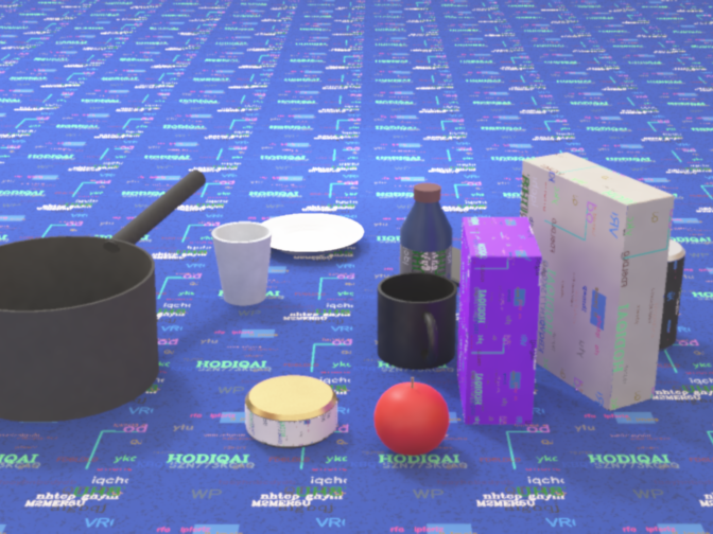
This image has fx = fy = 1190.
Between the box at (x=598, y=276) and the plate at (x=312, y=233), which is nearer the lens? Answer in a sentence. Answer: In the depth comparison of the plate at (x=312, y=233) and the box at (x=598, y=276), the closer one is the box.
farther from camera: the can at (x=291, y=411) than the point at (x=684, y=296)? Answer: no
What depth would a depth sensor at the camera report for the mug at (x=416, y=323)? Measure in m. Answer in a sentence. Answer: Measured from the camera, the mug at (x=416, y=323) is 1.20 m away.
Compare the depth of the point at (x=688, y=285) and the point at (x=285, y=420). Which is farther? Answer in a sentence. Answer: Of the two, the point at (x=688, y=285) and the point at (x=285, y=420), the farther is the point at (x=688, y=285).
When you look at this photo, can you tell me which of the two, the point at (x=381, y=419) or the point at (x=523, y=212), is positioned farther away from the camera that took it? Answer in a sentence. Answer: Seen from the camera, of the point at (x=381, y=419) and the point at (x=523, y=212) the further one is the point at (x=523, y=212).
